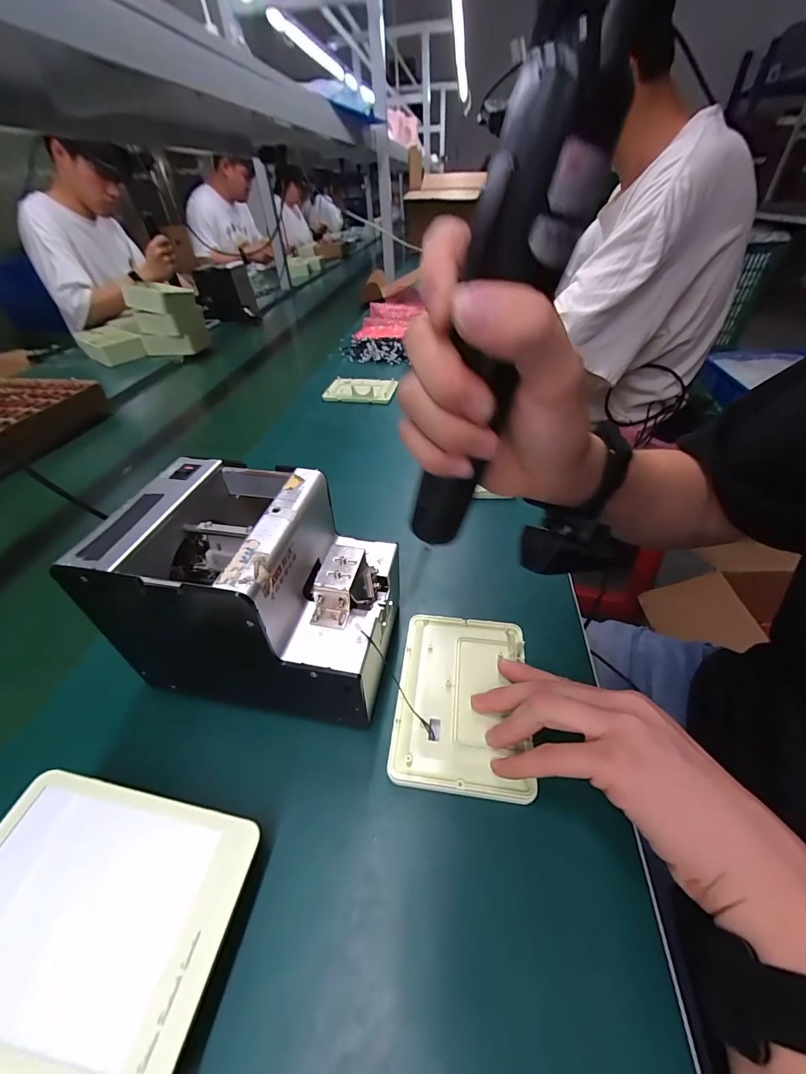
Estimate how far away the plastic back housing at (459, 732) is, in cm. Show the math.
Opposite edges: (461, 618), (461, 795)
Real size ≈ 13.8 cm
Size in the image = 795 - 618 = 177 px
Focal length ≈ 390 px
Distance from the camera = focal length × real size / size in the image = 390 × 13.8 / 177 = 30.4 cm
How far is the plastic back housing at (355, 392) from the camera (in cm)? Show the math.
Opposite edges: (325, 389), (395, 392)
Real size ≈ 13.8 cm
Size in the image = √((395 - 325)² + (392 - 389)²) = 70 px
Distance from the camera = focal length × real size / size in the image = 390 × 13.8 / 70 = 76.9 cm
